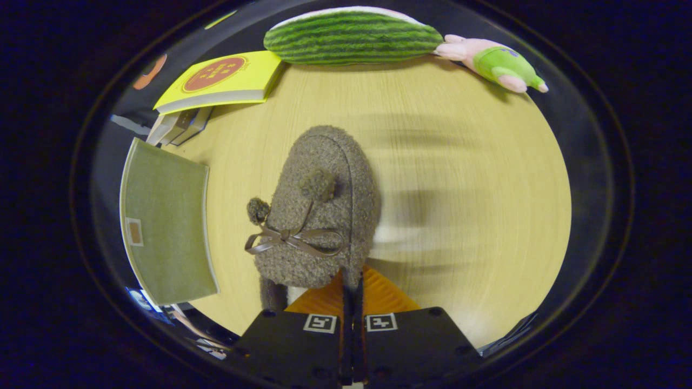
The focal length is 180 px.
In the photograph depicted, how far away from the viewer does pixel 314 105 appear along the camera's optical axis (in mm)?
217

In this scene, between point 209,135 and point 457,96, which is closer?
point 457,96

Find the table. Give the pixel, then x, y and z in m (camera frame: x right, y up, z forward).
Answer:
(459, 161), at (0.124, 0.052, 0.173)

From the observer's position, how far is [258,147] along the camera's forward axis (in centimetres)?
22.4

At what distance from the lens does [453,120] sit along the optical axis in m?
0.180

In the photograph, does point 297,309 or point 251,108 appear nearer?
point 297,309

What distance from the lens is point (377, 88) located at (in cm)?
20.4

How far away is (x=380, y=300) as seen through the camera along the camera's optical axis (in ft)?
0.298

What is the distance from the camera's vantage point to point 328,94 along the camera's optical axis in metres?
0.217

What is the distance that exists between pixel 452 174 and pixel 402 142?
2.76 inches

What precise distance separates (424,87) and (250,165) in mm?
289

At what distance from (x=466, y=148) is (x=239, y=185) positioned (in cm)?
31.1

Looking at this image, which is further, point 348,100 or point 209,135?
point 209,135

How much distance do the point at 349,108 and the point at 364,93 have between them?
40mm

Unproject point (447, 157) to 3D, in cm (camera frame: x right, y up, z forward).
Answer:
(11.0, 5.8, 17.6)

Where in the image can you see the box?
[165, 221]

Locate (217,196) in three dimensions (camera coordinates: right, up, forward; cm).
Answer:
(-21.8, 1.0, 23.0)

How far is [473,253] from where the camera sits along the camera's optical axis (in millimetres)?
155

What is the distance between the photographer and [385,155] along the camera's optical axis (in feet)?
0.620
